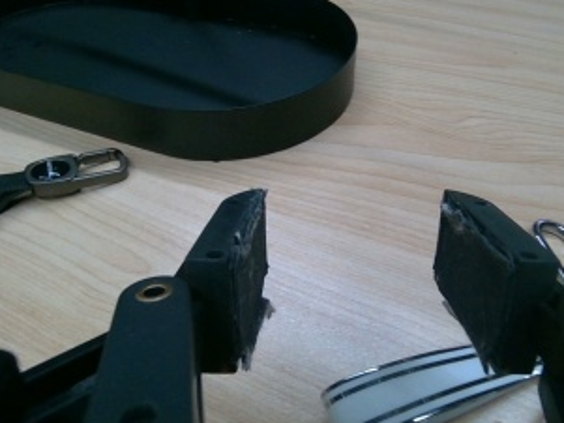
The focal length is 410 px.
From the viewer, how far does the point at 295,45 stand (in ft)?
0.935

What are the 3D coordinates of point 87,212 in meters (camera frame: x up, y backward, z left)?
(0.000, -0.191, 0.087)

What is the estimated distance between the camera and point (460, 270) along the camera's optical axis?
0.086 m

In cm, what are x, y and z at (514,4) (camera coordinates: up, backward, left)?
(17.9, -33.0, -20.0)

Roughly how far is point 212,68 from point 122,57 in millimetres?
66

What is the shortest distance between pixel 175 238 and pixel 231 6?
211mm

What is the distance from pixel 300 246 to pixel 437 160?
0.088 m

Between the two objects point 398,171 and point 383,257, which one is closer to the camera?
point 383,257

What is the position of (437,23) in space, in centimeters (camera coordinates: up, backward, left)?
(14.9, -30.9, -12.3)

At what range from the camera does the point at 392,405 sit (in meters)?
0.105

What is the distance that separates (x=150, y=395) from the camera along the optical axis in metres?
0.051

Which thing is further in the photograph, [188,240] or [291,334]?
[188,240]

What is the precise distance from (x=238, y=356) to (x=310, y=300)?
0.254 feet

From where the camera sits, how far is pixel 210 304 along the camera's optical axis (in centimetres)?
7.5

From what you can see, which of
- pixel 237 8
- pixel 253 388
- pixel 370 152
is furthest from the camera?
pixel 237 8

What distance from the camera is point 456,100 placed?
0.775 ft

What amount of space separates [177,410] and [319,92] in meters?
0.175

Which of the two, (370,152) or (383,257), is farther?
(370,152)

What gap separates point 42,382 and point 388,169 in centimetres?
16.7

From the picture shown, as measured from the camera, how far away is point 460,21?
0.311 metres

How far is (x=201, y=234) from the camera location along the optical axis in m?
0.082

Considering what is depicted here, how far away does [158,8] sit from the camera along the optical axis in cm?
33.1

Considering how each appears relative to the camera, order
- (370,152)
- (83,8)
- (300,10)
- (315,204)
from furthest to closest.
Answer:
(83,8), (300,10), (370,152), (315,204)
